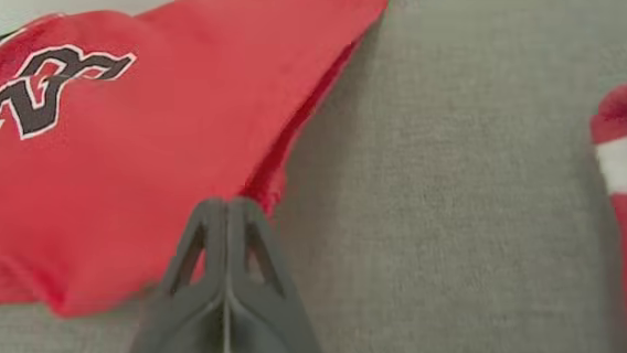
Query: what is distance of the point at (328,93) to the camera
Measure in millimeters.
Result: I'd say 220 millimeters.
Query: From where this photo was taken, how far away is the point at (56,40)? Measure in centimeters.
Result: 28.9 centimeters.
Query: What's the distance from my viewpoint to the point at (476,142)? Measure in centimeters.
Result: About 18.9 centimeters from the camera.
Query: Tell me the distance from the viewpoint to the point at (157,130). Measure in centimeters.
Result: It's about 21.4 centimeters away.
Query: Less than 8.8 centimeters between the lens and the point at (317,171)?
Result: Nope
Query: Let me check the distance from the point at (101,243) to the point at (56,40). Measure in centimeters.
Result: ~16.7 centimeters
